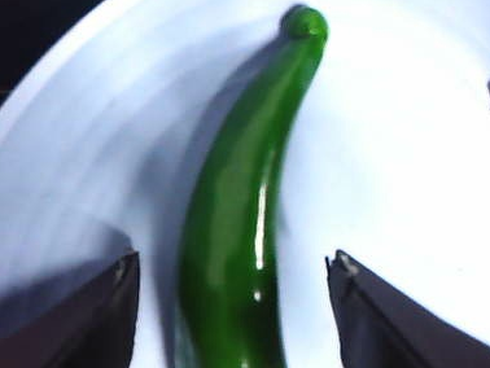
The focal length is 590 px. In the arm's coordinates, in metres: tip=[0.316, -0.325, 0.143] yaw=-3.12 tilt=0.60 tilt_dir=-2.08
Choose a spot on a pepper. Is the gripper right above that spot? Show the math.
Pepper: pixel (240, 254)
Spot straight below the gripper: (241, 293)
Error right in the picture ~ 0.000 m
Error up in the picture ~ 0.008 m
Picture right, in the arm's axes = (cos(yaw), sin(yaw)) = (cos(-3.12), sin(-3.12)) = (-1.000, -0.022)
Picture up, in the arm's axes = (-sin(yaw), cos(yaw)) = (0.022, -1.000)
Move = error right * picture right + error up * picture up = 0.000 * (-1.000, -0.022) + 0.008 * (0.022, -1.000) = (0.000, -0.008) m
Goal = tip + move = (0.316, -0.325) + (0.000, -0.008) = (0.316, -0.333) m
Distance to move = sqrt(0.000**2 + (-0.008)**2) = 0.008 m
Lined up (within 0.02 m)? 0.008 < 0.02, so yes
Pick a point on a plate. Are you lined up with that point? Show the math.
Plate: pixel (433, 178)
Spot straight below the gripper: (241, 293)
Error right in the picture ~ 0.076 m
Error up in the picture ~ 0.030 m
Picture right, in the arm's axes = (cos(yaw), sin(yaw)) = (cos(-3.12), sin(-3.12)) = (-1.000, -0.022)
Picture up, in the arm's axes = (-sin(yaw), cos(yaw)) = (0.022, -1.000)
Move = error right * picture right + error up * picture up = 0.076 * (-1.000, -0.022) + 0.030 * (0.022, -1.000) = (-0.075, -0.032) m
Goal = tip + move = (0.316, -0.325) + (-0.075, -0.032) = (0.241, -0.357) m
Distance to move = sqrt((-0.075)**2 + (-0.032)**2) = 0.082 m
Lined up (within 0.02 m)? 0.082 >= 0.02, so no
